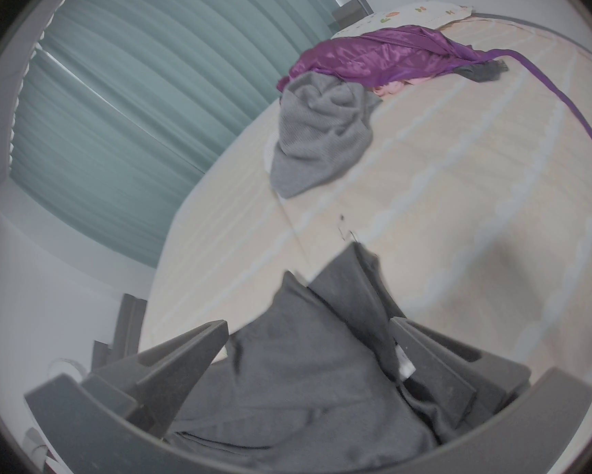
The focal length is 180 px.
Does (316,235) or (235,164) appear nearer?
(316,235)

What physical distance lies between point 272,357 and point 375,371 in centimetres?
10.1

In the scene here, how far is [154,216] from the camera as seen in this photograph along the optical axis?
154.6 cm

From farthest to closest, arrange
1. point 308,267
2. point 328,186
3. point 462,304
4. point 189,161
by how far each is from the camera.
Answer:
1. point 189,161
2. point 328,186
3. point 308,267
4. point 462,304

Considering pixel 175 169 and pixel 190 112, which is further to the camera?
pixel 175 169

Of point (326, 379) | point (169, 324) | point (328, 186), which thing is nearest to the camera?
point (326, 379)

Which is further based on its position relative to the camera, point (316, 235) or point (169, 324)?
point (169, 324)

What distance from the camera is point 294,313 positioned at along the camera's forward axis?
0.534 feet

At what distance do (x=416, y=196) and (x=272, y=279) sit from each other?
0.618ft

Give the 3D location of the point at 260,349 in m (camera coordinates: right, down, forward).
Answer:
(-0.039, 0.120, 0.169)

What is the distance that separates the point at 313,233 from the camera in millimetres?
210

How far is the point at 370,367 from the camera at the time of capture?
98 mm

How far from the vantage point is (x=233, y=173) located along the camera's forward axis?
22.63 inches

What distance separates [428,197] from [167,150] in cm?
170.3

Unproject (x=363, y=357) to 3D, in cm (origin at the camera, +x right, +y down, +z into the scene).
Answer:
(4.6, 8.5, 10.5)

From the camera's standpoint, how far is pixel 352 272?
0.141 meters

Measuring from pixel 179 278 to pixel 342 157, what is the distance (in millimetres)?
565

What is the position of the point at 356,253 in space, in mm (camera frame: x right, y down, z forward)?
(54, 15, 151)

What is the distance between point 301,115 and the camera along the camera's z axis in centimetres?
20.7

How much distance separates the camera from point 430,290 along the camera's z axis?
108 mm

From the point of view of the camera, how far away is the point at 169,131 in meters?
1.079

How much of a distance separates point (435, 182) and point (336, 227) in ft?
0.366

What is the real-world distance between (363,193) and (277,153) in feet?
0.526
